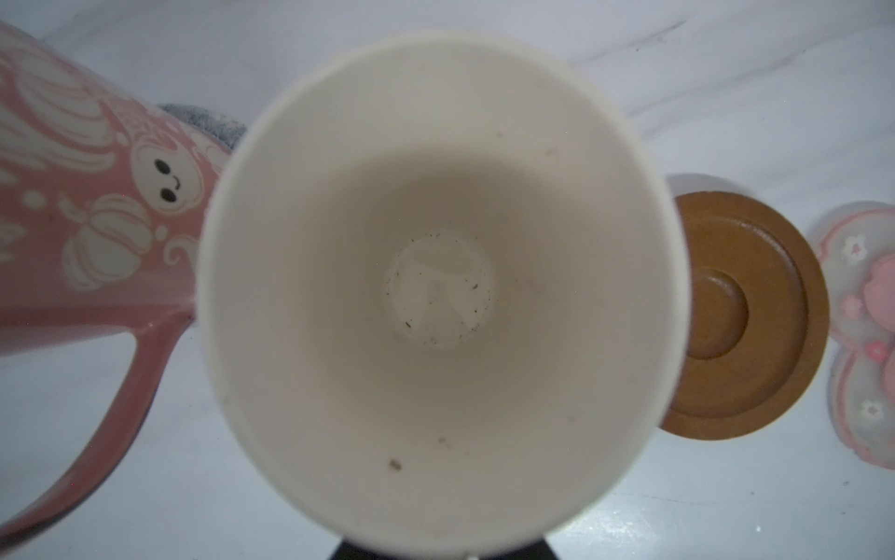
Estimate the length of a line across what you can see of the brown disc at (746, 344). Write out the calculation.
Actual size ≈ 10.4 cm
Endpoints: (741, 434), (756, 201)
Size in the image = sqrt((756 - 741)^2 + (434 - 201)^2) = 233 px
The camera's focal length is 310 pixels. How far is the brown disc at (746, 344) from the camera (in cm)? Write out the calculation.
Depth = focal length * actual size / size in the image = 310 * 10.4 / 233 = 13.8 cm
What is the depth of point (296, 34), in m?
0.161
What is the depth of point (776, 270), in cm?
14.8
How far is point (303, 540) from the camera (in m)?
0.163
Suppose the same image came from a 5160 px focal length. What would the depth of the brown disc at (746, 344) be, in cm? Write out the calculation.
Depth = focal length * actual size / size in the image = 5160 * 10.4 / 233 = 230.3 cm
